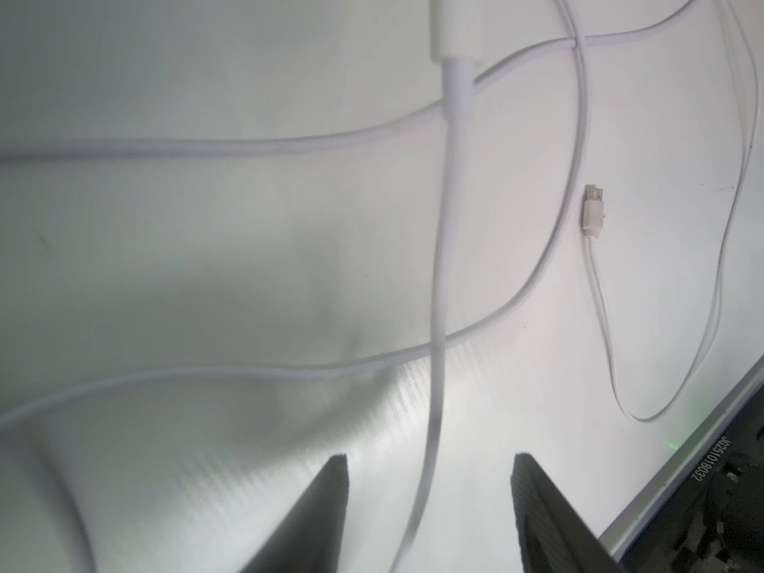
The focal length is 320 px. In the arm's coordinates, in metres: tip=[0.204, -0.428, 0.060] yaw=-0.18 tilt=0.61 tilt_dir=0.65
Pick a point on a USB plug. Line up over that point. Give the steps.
USB plug: pixel (593, 215)
Going straight down, the gripper lands at: (383, 409)
Error right in the image ≈ 0.117 m
Error up in the image ≈ 0.083 m
Image right, in the arm's axes = (cos(yaw), sin(yaw)) = (cos(-0.18), sin(-0.18)) = (0.984, -0.179)
Image up, in the arm's axes = (-sin(yaw), cos(yaw)) = (0.179, 0.984)
Move = error right · image right + error up · image up = 0.117 · (0.984, -0.179) + 0.083 · (0.179, 0.984) = (0.130, 0.061) m
New position = tip + move = (0.204, -0.428) + (0.130, 0.061) = (0.334, -0.367) m
Length of the move = √(0.130² + 0.061²) = 0.144 m
Lined up before moving (within 0.02 m)? 0.144 ≥ 0.02, so no
